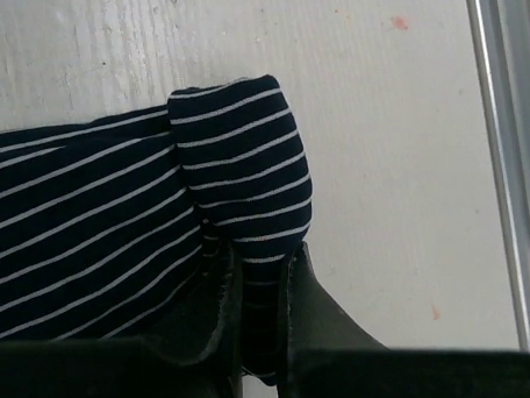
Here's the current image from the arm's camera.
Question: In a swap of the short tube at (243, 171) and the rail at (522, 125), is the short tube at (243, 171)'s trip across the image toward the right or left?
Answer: Right

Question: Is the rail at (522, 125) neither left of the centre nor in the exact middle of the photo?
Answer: Yes

